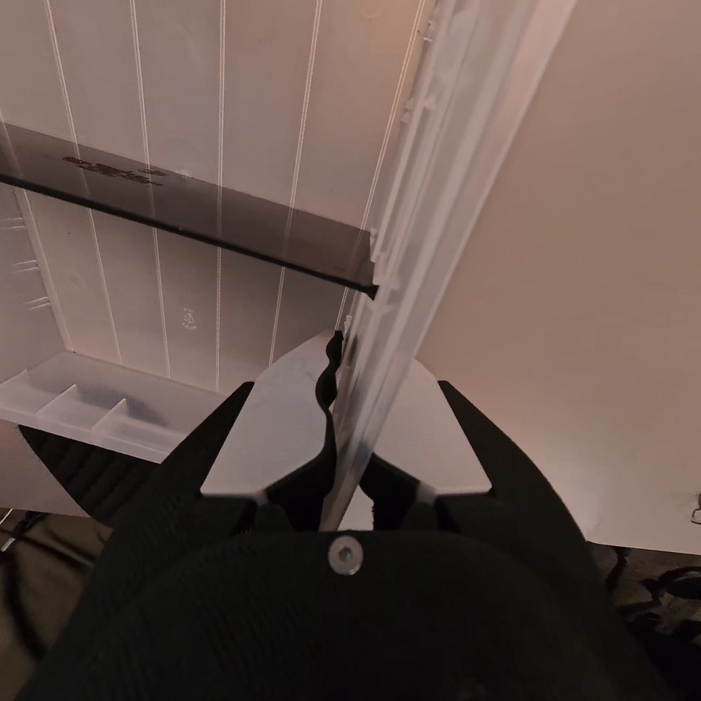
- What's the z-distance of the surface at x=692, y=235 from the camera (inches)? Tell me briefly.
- In this image, the depth of the surface at x=692, y=235 is roughly 5.0 inches.
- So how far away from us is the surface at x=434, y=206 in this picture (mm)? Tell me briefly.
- Relative to the camera, the surface at x=434, y=206 sits at a depth of 50 millimetres.
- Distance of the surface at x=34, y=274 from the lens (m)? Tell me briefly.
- The estimated depth of the surface at x=34, y=274 from the camera is 0.169 metres.
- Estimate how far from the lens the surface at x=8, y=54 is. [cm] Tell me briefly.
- Looking through the camera, the surface at x=8, y=54 is about 12.3 centimetres away.
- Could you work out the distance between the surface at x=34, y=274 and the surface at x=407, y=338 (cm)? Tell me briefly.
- The estimated distance from the surface at x=407, y=338 to the surface at x=34, y=274 is 22.5 centimetres.
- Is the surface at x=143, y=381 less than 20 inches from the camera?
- Yes.
